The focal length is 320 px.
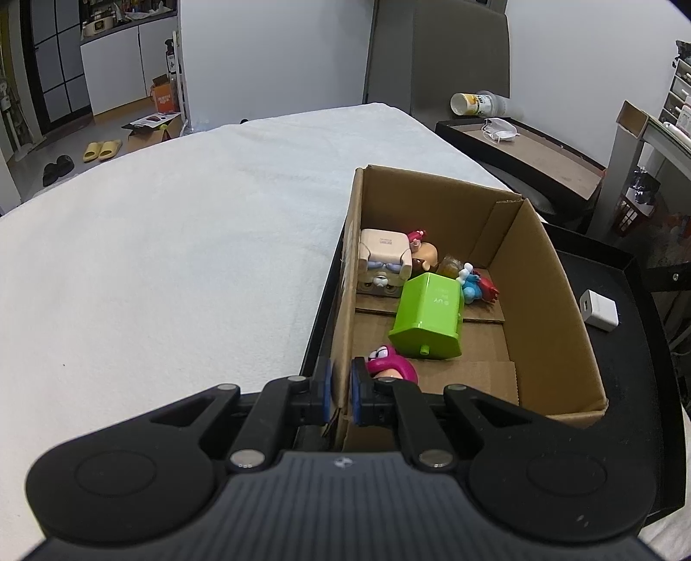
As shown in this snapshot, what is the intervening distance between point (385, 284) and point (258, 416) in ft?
0.64

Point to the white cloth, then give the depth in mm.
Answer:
(172, 225), 348 mm

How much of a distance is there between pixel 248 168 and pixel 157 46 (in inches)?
93.56

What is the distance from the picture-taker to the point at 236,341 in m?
0.26

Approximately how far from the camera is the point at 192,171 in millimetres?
430

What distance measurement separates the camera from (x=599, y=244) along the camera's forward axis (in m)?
0.33

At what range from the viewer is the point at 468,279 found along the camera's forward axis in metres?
0.27

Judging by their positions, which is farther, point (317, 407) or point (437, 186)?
point (437, 186)

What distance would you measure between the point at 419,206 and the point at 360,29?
1578 mm

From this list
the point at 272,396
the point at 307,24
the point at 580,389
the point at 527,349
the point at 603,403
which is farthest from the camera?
the point at 307,24

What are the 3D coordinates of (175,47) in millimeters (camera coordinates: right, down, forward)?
(-804, -1168, 1062)

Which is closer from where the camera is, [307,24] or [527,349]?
[527,349]

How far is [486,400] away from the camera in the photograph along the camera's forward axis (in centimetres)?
8.3

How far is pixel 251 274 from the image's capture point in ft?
1.00

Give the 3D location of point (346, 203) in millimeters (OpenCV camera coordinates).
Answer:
(5, -106, 389)

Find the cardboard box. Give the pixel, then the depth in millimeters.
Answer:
(549,302), 201 millimeters

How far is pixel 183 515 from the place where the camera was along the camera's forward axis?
0.129 feet

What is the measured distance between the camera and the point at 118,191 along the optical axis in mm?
396

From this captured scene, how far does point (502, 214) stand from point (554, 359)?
139 millimetres
